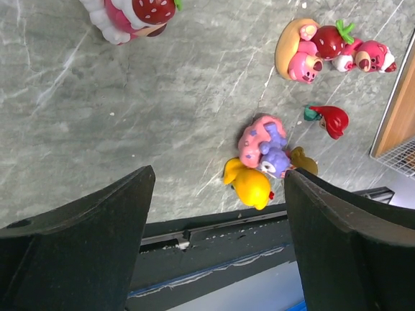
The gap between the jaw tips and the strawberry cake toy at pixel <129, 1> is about 3.7in.
